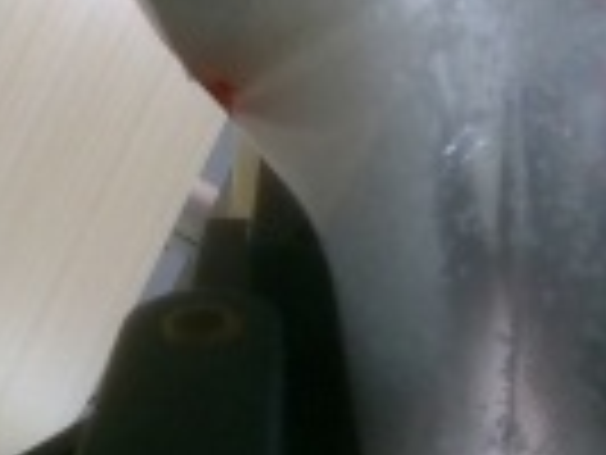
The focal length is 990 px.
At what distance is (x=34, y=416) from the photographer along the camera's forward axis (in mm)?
431

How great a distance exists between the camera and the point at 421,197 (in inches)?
2.87

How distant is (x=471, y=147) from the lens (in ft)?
0.237

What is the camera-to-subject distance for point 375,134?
2.86 inches

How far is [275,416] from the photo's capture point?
0.216ft

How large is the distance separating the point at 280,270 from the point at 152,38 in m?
0.302

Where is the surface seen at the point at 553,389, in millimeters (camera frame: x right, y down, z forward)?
(18, 12, 73)

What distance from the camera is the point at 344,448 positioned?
8.0 cm

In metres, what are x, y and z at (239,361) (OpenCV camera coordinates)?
(-0.004, 0.009, 0.070)

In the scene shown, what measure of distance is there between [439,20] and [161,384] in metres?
0.032

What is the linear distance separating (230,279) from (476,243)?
2.2 centimetres

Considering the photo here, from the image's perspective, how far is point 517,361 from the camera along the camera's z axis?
0.074 meters

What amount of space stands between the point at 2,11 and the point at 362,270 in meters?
0.234

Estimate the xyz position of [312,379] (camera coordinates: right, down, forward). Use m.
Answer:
(0.001, 0.012, 0.081)

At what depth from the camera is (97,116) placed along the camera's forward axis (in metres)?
0.362

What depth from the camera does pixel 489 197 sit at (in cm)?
7.3
